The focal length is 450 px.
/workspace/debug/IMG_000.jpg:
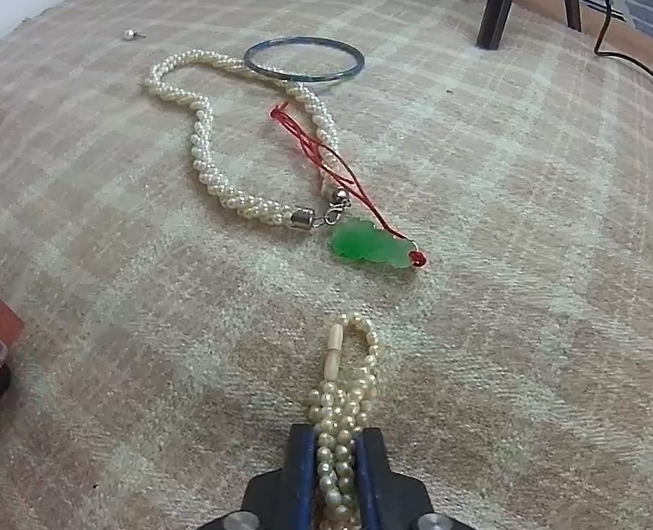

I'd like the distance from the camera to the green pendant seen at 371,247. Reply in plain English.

Depth: 0.153m.

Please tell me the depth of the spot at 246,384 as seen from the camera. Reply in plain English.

The depth is 0.127m.

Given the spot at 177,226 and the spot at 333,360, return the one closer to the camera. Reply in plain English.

The spot at 333,360 is nearer the lens.

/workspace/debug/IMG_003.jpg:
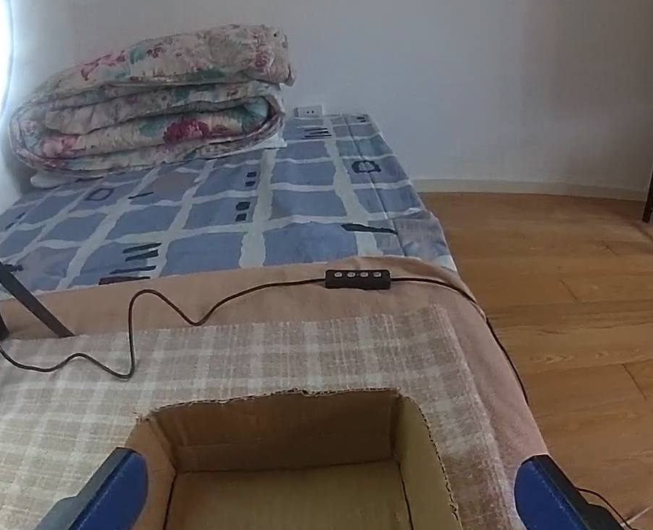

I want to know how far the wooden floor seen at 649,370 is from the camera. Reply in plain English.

Estimated at 0.755m.

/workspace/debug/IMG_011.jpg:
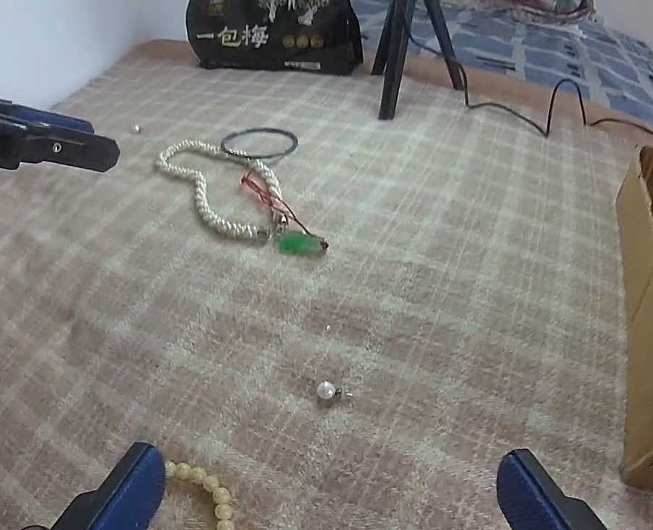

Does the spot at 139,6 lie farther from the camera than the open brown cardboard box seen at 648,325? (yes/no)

yes

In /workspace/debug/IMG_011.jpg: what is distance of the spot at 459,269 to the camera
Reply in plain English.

It's 0.271m away.

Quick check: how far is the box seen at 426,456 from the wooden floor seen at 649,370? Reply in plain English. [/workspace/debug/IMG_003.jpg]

Approximately 0.846m.

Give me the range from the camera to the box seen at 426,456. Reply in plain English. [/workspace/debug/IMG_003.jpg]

Looks like 0.218m.

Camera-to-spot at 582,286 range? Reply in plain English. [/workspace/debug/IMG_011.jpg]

Around 0.258m.

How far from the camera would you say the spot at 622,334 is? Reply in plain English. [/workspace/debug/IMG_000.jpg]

0.133m from the camera.

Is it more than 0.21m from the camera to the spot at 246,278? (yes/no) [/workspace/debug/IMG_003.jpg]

yes

